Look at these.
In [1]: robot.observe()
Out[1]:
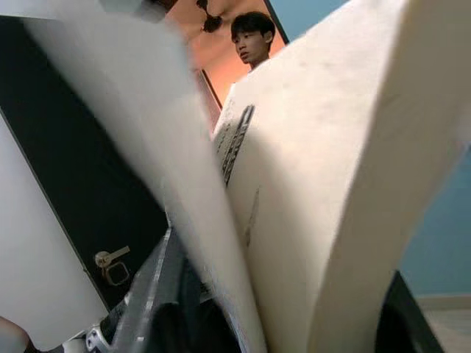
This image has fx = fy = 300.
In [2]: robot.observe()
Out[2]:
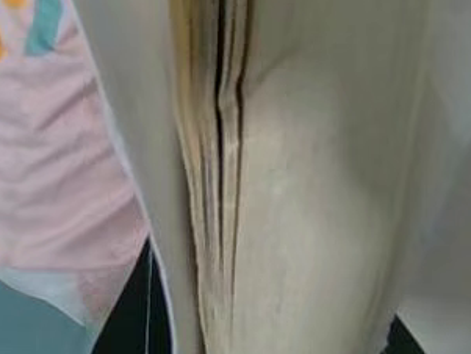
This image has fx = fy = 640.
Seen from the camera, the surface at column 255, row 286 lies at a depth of 6.4 centimetres.
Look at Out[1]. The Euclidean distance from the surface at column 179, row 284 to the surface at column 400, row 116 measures 5.4 centimetres.
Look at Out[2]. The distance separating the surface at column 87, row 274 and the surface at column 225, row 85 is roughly 31.3 centimetres.
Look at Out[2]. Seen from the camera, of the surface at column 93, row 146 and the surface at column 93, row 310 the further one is the surface at column 93, row 310.
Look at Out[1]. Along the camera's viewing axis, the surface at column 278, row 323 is 6.1 centimetres out.
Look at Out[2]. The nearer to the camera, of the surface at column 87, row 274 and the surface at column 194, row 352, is the surface at column 194, row 352.
